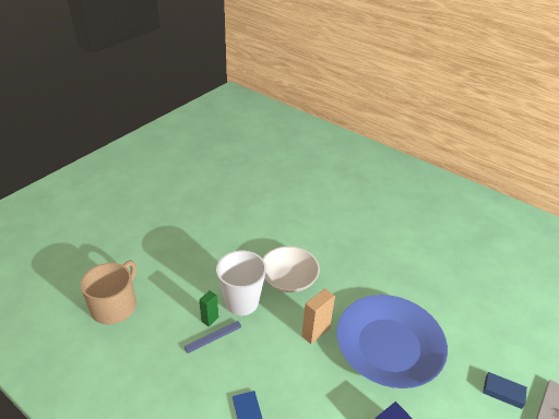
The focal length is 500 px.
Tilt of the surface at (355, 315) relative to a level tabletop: 29°
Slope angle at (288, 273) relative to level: 0°
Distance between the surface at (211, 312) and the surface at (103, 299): 17cm
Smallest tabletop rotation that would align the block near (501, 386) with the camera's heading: 66°
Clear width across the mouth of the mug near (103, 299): 7cm
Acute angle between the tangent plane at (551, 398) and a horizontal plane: 1°
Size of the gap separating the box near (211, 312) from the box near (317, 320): 14cm
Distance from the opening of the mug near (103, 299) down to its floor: 6cm
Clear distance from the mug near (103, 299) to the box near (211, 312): 11cm
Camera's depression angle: 41°
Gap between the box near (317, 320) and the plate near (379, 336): 1cm
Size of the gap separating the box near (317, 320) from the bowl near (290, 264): 5cm
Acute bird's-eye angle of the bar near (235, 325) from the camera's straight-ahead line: 56°
